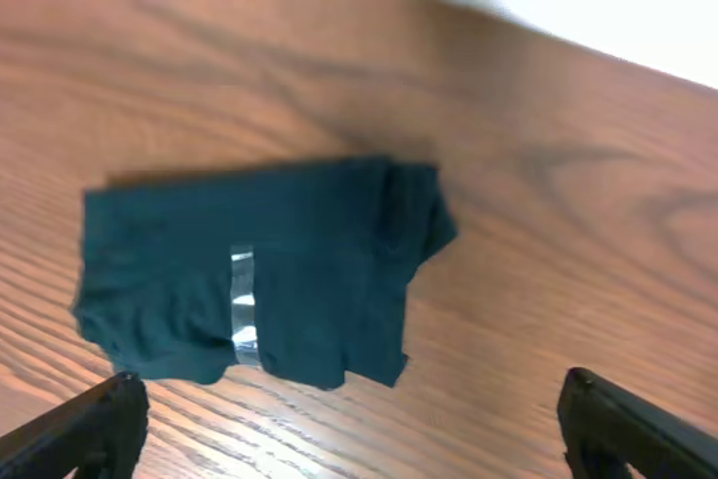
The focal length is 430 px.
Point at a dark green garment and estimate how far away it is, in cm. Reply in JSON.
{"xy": [342, 221], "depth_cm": 27.7}
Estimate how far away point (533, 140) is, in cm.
29.3
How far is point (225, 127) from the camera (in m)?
0.30
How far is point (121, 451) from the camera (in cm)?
8.6
